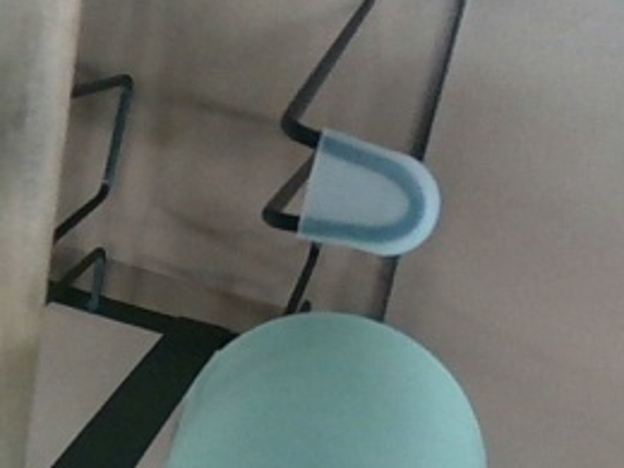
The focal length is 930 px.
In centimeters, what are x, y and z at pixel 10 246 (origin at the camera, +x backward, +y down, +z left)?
(-15.9, 0.2, 5.0)

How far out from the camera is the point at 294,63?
31.8cm

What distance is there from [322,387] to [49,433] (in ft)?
0.786

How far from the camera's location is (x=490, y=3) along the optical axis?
0.985 feet

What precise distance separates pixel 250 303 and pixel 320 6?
110mm

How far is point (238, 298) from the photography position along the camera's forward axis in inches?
13.73

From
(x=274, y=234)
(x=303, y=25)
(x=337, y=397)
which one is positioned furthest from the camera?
(x=274, y=234)

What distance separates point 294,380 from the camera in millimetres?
177

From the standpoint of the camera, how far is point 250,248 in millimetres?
342

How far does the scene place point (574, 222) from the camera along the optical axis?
316 mm

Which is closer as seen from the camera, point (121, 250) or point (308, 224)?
point (308, 224)

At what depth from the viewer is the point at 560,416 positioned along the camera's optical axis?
33.9cm

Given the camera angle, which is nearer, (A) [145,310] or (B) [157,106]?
(B) [157,106]

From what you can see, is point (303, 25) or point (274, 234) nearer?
point (303, 25)

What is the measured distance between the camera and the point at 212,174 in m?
0.336

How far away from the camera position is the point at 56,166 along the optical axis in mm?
158

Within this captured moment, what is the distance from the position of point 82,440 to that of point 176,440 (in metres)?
0.094

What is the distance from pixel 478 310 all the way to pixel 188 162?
0.117 m

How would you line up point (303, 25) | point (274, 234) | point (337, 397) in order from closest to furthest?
point (337, 397) → point (303, 25) → point (274, 234)

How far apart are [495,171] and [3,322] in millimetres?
195

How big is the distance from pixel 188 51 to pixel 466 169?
103mm

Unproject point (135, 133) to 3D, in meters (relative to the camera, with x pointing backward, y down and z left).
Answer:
(-0.337, -0.035, 0.062)

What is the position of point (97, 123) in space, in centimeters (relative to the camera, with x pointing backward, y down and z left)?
(-33.7, -3.8, 7.5)
